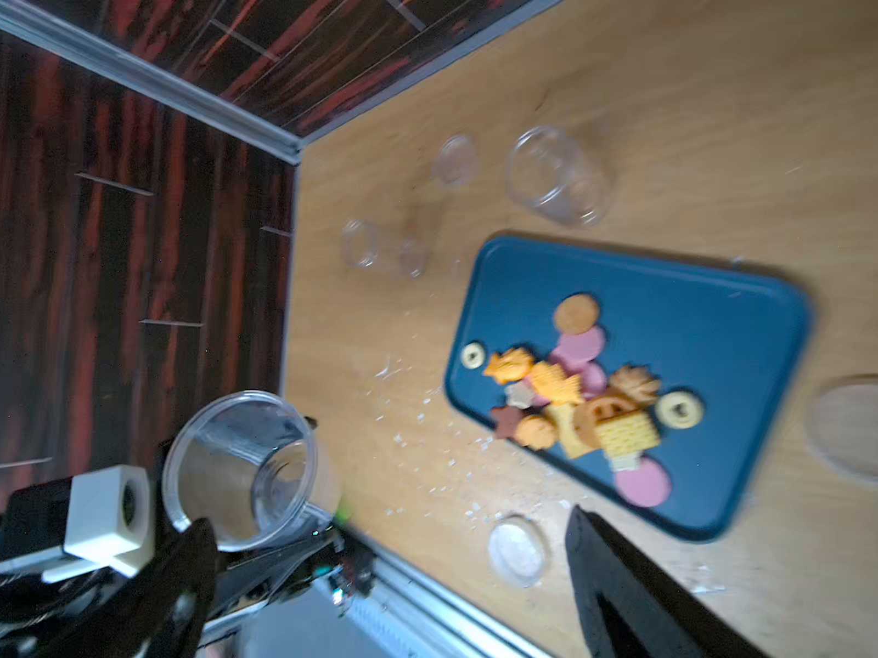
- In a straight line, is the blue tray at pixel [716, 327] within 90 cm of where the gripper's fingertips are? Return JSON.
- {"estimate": true}
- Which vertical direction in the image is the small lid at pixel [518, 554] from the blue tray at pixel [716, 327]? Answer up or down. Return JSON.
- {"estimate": "down"}
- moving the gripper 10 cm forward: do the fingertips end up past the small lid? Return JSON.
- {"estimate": false}
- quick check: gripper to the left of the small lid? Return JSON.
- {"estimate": true}
